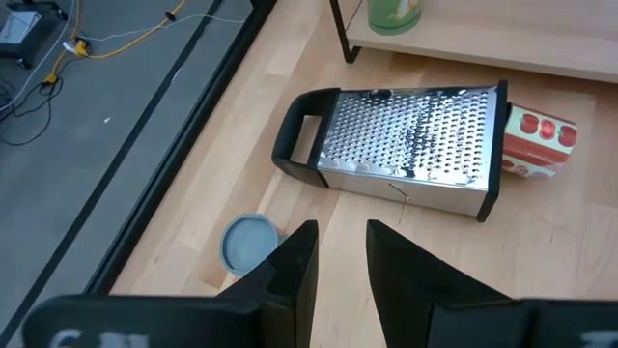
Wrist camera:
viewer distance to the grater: 30.7 centimetres.
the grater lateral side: Right.
